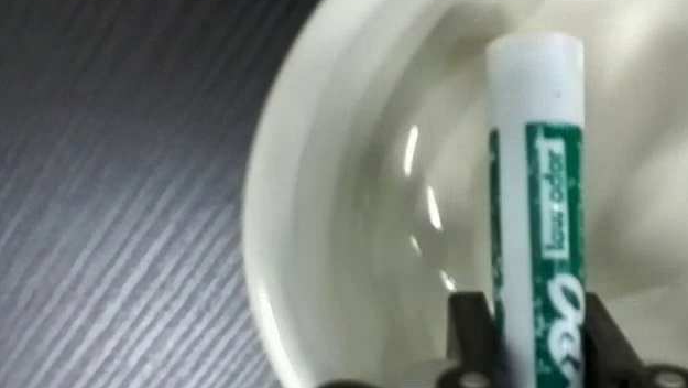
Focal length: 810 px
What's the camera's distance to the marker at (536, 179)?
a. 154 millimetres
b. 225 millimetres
a
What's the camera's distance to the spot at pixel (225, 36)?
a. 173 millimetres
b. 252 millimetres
a
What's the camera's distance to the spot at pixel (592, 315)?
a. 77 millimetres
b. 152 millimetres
b
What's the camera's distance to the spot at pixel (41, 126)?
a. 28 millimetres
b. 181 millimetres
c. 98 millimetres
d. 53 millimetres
b
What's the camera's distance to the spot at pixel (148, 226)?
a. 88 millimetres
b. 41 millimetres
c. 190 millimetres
c
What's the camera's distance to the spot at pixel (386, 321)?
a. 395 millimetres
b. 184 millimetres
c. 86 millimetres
b
